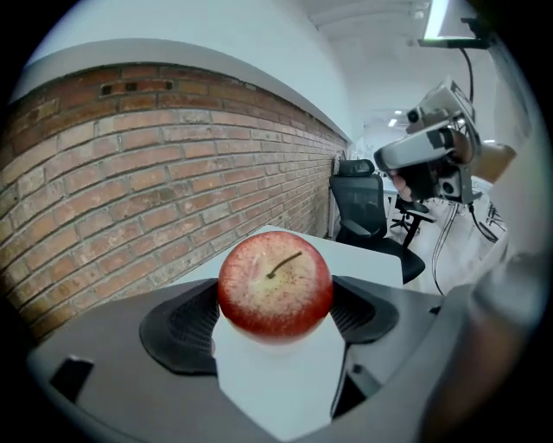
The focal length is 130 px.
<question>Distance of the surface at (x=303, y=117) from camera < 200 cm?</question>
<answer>Yes</answer>
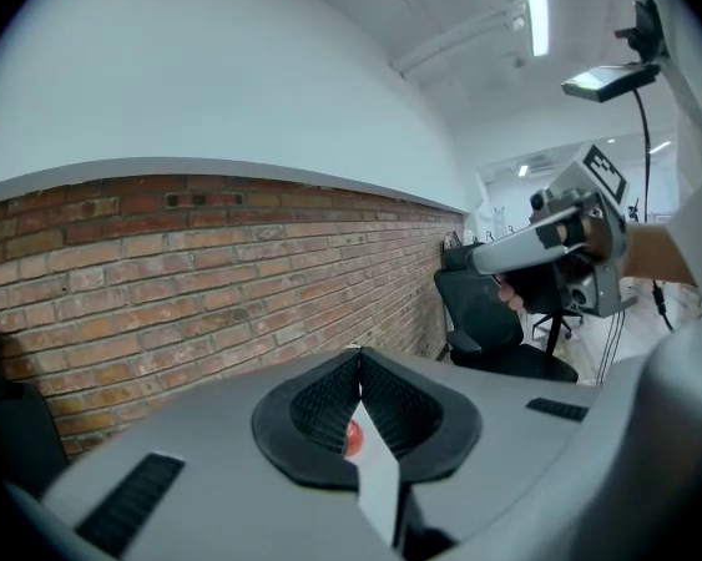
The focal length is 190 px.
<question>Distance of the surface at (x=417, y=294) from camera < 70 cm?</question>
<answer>No</answer>
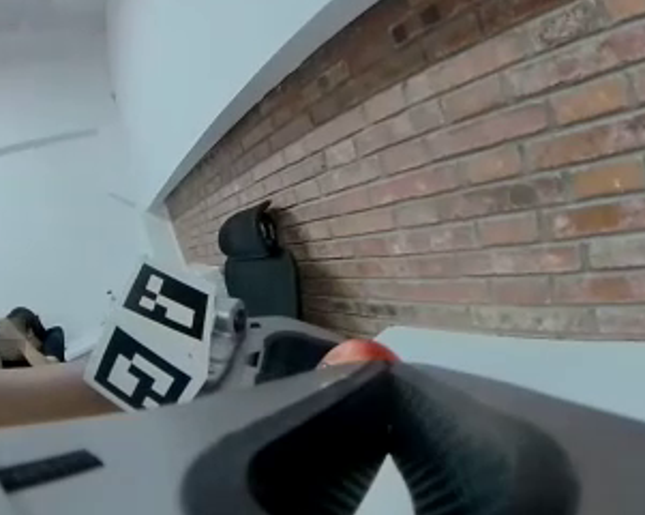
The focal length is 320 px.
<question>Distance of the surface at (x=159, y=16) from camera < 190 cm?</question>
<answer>Yes</answer>
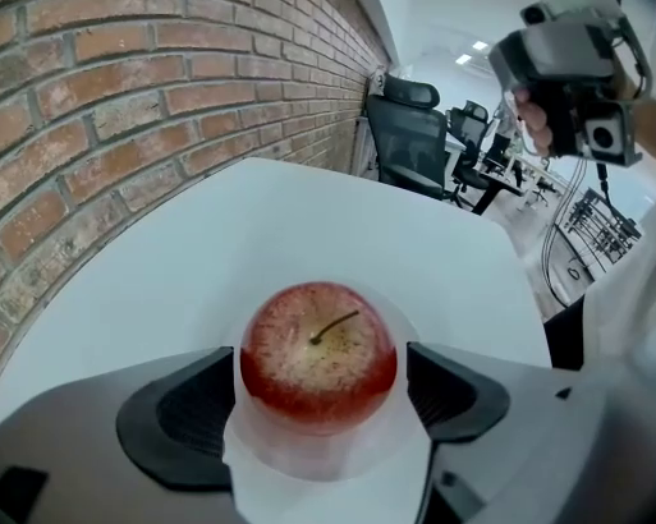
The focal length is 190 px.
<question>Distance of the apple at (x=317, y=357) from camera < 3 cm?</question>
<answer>No</answer>
